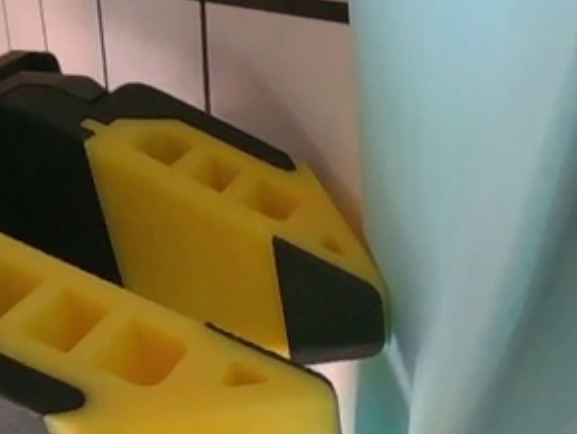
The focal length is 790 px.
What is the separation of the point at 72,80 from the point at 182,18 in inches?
2.61

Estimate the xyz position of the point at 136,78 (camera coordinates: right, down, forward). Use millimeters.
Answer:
(-49, -45, 270)

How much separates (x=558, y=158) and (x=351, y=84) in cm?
5.4

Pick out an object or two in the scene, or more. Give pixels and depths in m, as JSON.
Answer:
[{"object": "paper", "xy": [520, 72], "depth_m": 0.109}]

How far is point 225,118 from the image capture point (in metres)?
0.206

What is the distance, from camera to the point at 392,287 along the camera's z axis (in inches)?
5.61

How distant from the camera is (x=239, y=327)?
15.3 centimetres

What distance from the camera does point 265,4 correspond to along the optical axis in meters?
0.176

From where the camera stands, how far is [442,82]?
0.124m

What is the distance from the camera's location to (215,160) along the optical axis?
154 millimetres

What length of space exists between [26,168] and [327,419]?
0.082m

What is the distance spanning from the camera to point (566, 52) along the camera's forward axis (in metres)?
0.101

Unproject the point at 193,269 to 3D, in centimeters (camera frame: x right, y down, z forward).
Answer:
(-1.7, 1.0, 15.1)

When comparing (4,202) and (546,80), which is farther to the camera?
(4,202)

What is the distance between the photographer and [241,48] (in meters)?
0.190

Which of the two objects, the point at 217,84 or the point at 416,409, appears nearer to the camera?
the point at 416,409

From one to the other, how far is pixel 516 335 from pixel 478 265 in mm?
12

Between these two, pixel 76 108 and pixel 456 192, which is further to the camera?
pixel 76 108
